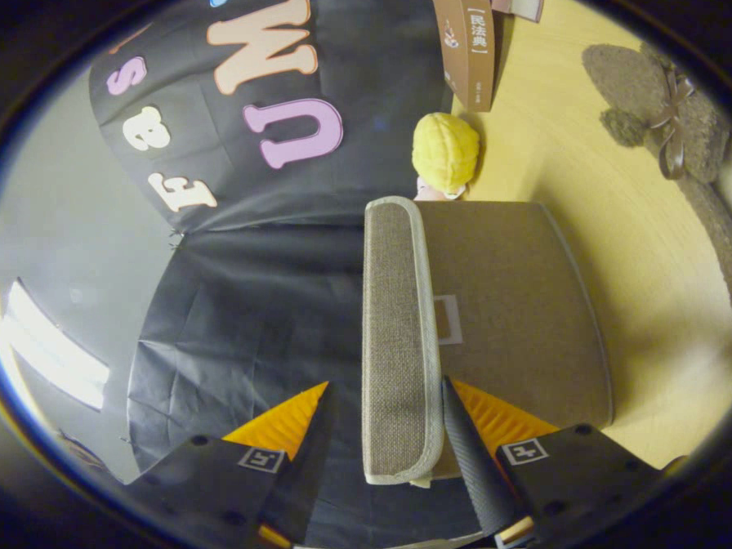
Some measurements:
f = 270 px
Does the spot at pixel (x=262, y=192) or the storage box near (x=515, y=302) sit farther from the camera?
=> the spot at pixel (x=262, y=192)
Which one is farther, camera-wise: the spot at pixel (x=267, y=164) or the spot at pixel (x=298, y=230)?
=> the spot at pixel (x=298, y=230)
What's the range from the camera to the light wooden worktop near (x=595, y=180) (inches)?
=> 6.1 inches
What's the depth of the yellow knitted hat near (x=445, y=151) in this frame (inches)?
=> 14.6 inches
